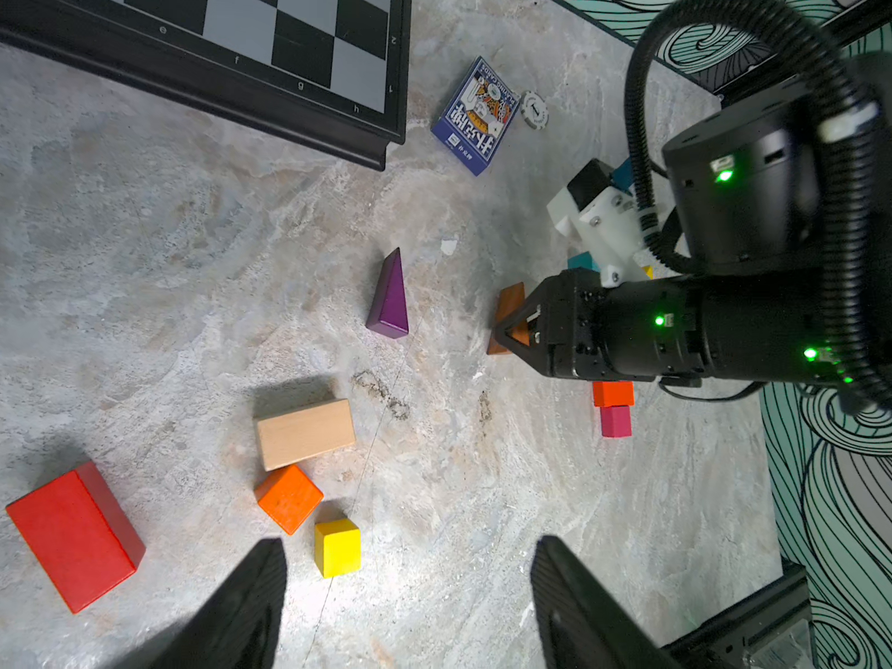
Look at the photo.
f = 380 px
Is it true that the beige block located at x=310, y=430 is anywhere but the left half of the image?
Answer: no
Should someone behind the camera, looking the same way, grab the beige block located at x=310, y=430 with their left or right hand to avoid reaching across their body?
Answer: left
